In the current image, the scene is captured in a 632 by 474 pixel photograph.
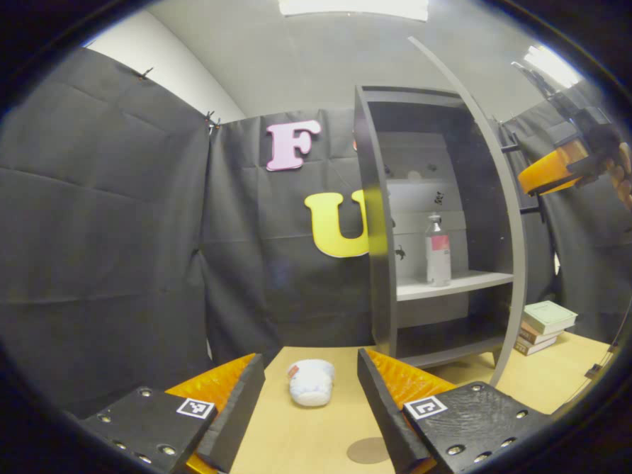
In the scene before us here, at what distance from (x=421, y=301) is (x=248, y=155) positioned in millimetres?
1132

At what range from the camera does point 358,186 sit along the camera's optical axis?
41.01 inches

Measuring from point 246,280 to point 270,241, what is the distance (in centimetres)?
23.3

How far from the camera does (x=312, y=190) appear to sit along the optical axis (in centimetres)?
105.8

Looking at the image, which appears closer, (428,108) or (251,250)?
(428,108)

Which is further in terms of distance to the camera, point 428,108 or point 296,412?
point 428,108

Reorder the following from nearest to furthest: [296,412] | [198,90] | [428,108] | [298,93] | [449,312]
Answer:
[296,412] → [428,108] → [449,312] → [198,90] → [298,93]

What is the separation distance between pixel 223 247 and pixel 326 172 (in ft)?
2.142

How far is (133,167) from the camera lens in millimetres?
639

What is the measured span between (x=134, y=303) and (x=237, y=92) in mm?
2760

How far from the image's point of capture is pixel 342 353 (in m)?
0.834

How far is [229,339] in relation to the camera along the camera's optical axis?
0.955 metres

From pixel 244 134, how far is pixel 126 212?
833 mm

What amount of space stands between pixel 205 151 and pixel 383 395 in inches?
55.12

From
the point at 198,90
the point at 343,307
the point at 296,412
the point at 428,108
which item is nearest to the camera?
the point at 296,412

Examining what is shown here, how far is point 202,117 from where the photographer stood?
3.537 feet

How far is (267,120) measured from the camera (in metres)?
1.167

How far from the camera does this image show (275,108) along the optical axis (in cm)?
249.7

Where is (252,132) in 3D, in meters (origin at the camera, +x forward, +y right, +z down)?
(1.143, -0.362, -0.691)

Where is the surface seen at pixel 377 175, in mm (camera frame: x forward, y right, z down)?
(517, 149, -170)

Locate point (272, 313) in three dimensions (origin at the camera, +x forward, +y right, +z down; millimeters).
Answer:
(971, -199, 399)

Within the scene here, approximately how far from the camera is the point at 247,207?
3.461 ft

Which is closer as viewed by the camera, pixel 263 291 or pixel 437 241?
pixel 437 241
